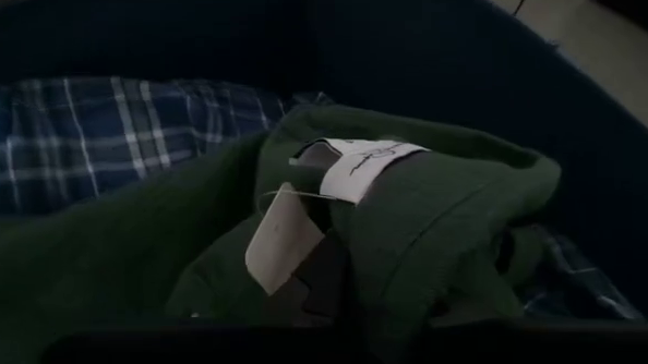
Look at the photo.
<question>how far away is the point at (594, 56) from the camera in this shot</question>
<answer>150.2 cm.</answer>
<question>So how far away from us is the point at (102, 163) in this picture?</question>
<answer>21.2 cm.</answer>
<question>Is the point at (567, 211) set back farther from the camera than the point at (191, 99)? Reply YES or NO.</question>
<answer>NO.</answer>
